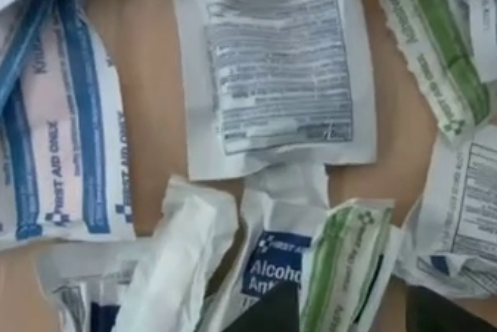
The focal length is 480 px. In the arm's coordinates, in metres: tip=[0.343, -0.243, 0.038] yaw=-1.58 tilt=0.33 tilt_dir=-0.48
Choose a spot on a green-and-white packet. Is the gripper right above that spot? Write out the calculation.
Green-and-white packet: at (341, 298)
Spot straight below the gripper: (348, 294)
Offset right in the image ≈ -0.002 m
Offset up in the image ≈ -0.001 m
Image right, in the arm's axes = (cos(yaw), sin(yaw)) = (cos(-1.58), sin(-1.58)) = (-0.009, -1.000)
Image up, in the arm's axes = (-sin(yaw), cos(yaw)) = (1.000, -0.009)
Move = offset right × image right + offset up × image up = -0.002 × (-0.009, -1.000) + (-0.001) × (1.000, -0.009) = (-0.001, 0.002) m
Goal = tip + move = (0.343, -0.243) + (-0.001, 0.002) = (0.342, -0.241) m
Distance to move = √((-0.001)² + 0.002²) = 0.002 m
Lined up (within 0.02 m)? 0.002 < 0.02, so yes
